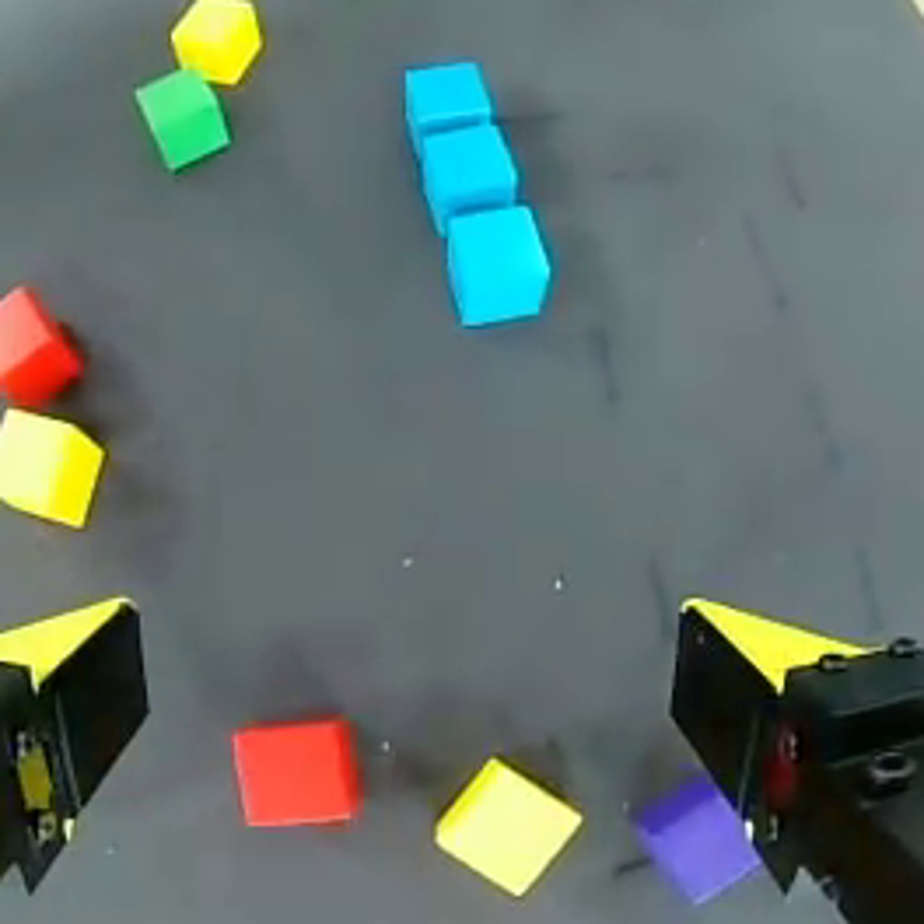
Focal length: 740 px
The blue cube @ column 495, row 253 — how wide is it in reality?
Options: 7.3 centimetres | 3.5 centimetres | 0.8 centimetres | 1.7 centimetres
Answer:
3.5 centimetres
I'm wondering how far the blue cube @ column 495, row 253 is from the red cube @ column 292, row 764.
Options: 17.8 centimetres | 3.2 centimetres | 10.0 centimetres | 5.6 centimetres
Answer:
17.8 centimetres
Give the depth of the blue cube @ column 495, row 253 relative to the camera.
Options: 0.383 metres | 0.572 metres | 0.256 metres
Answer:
0.256 metres
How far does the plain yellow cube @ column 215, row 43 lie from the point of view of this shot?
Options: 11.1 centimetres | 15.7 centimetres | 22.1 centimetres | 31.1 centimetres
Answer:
31.1 centimetres
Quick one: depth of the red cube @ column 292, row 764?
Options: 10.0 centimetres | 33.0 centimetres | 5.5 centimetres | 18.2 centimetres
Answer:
18.2 centimetres
